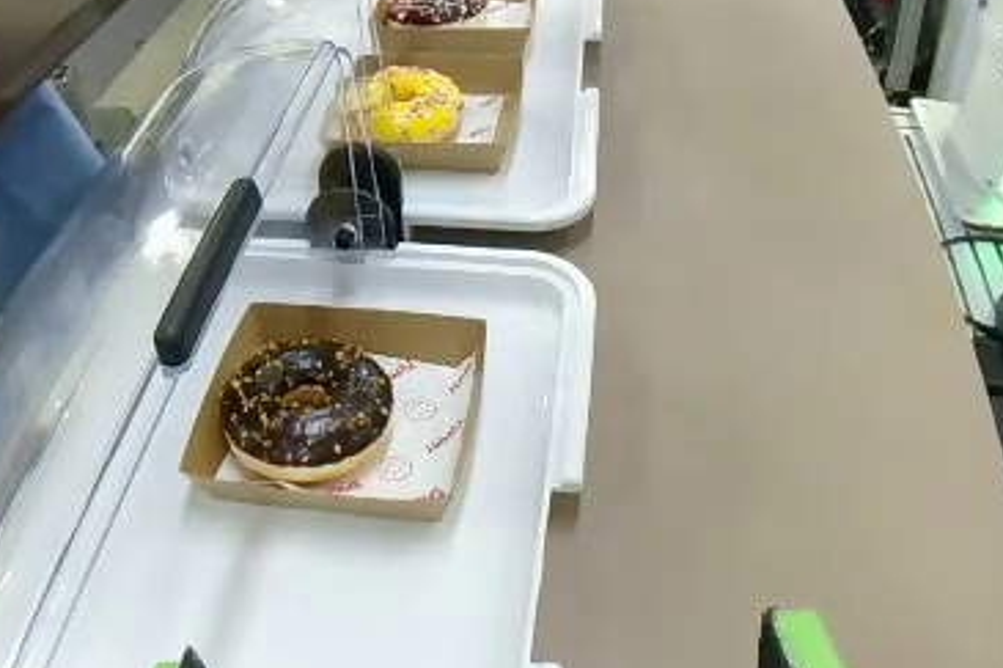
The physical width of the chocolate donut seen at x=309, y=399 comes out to 95 millimeters.
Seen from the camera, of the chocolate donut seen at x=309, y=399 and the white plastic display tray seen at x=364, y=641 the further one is the chocolate donut.
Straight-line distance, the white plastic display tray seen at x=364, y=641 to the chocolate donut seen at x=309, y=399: 146 millimeters.
